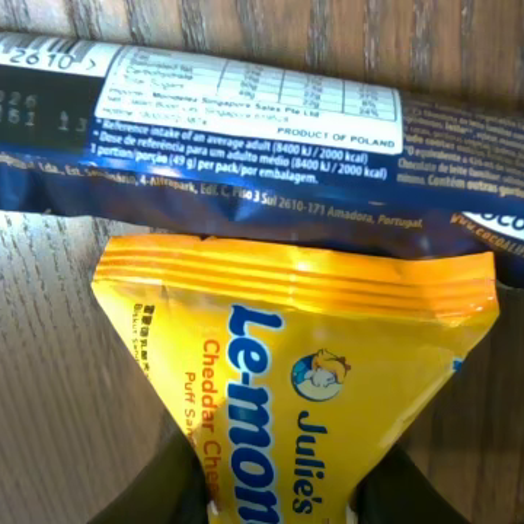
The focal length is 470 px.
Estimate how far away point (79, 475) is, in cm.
12.3
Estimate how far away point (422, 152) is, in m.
0.064
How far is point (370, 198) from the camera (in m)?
0.064
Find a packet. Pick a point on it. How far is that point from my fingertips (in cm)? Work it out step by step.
Where the fingertips would meet: at (274, 430), depth ≈ 9.5 cm
Packet: at (195, 144), depth ≈ 6.4 cm
Forward = object depth − fingertip depth = 6.4 − 9.5 = -3.1 cm
Right of the fingertips ≈ -1.0 cm
Down from the fingertips ≈ -5.0 cm
Straight-line distance = √(forward² + right² + down²) = √((-3.1)² + (-1.0)² + (-5.0)²) = 6.0 cm
